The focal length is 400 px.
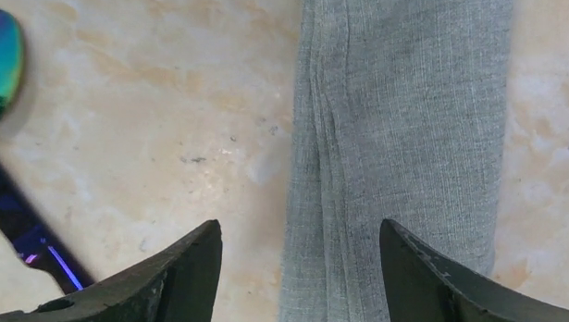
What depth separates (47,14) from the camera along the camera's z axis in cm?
18.5

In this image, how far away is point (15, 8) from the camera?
0.185m

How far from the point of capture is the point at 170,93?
0.613ft

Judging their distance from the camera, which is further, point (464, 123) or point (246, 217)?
point (246, 217)

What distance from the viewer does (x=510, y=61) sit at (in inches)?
6.76

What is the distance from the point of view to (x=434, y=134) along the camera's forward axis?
0.164 m

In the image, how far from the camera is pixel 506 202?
184 millimetres

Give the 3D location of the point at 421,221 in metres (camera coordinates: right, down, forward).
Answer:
(0.059, 0.026, 0.169)

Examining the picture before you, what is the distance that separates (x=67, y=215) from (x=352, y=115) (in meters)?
0.147

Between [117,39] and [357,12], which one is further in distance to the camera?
[117,39]

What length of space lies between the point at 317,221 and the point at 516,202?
9.6 cm

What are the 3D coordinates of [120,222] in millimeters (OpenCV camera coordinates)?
(-80, 30, 201)

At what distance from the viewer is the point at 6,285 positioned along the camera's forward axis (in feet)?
0.698

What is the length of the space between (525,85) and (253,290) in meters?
0.161

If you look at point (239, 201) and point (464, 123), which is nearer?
point (464, 123)

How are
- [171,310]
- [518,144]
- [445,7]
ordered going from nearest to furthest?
1. [171,310]
2. [445,7]
3. [518,144]

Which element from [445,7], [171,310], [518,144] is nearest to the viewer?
[171,310]

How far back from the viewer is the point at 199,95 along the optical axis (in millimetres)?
186

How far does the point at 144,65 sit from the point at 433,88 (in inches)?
5.00

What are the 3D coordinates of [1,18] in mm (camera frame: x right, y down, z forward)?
(-124, -62, 184)

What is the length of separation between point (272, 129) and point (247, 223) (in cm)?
4.8

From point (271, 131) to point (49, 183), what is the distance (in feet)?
0.365

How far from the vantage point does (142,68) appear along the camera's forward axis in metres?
0.186
